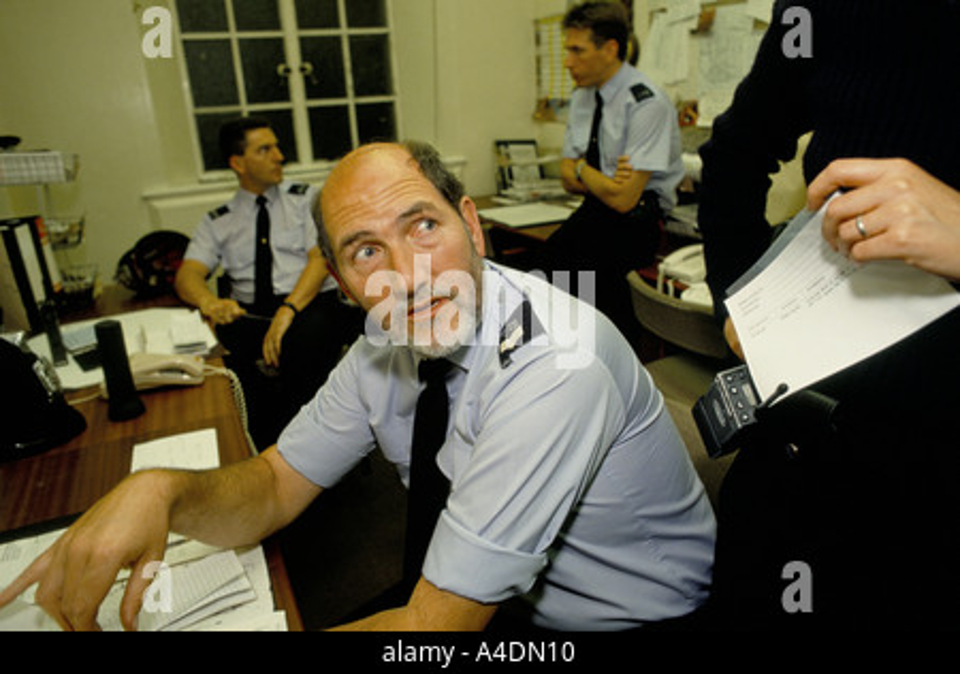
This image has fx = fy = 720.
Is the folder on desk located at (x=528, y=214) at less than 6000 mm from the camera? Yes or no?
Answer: yes
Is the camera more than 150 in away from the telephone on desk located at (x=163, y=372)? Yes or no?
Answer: no
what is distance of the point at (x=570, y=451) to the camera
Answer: 95.9 cm
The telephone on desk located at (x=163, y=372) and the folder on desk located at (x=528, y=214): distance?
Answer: 167.8 cm
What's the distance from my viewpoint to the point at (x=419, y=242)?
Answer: 112.7 cm
